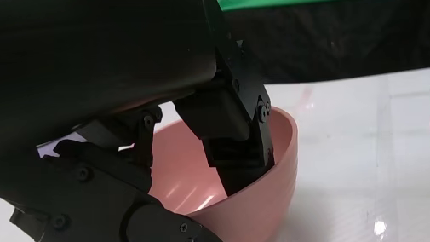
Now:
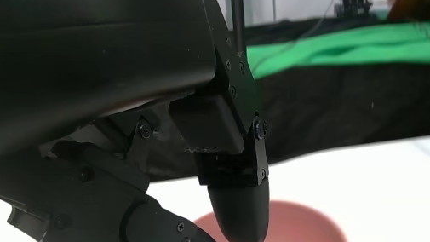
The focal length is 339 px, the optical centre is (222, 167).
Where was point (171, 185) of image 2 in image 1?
[363, 82]
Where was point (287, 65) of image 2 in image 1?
out of view
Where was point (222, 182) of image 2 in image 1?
moved
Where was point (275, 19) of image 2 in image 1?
out of view
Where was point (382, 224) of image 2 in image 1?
out of view
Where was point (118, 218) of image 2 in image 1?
on the gripper
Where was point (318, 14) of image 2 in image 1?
out of view
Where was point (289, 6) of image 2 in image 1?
out of view
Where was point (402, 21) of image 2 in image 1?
out of view
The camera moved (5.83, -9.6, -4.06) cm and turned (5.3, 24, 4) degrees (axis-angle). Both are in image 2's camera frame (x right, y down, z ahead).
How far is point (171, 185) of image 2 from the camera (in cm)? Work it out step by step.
Match in image 1: (363, 82)
Lens distortion: small
Without the rotation = (363, 82) rotated by (-5.3, -24, -4) degrees = (208, 116)
Shift in y = 116 − 185 = -69 px
Pixels from centre = 116 − 167 = -51 px
Depth = (focal length × move down − pixels from centre × move ahead) / shift = (339 × (-9.6) − (-51) × (-4.06)) / (-69) = (-3254.4 − 207.06) / (-69) = -3461.46 / (-69) = 50.2 cm
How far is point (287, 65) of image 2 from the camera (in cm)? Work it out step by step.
Match in image 1: out of view, so can't triangulate
Depth by eye ≈ 70.2 cm
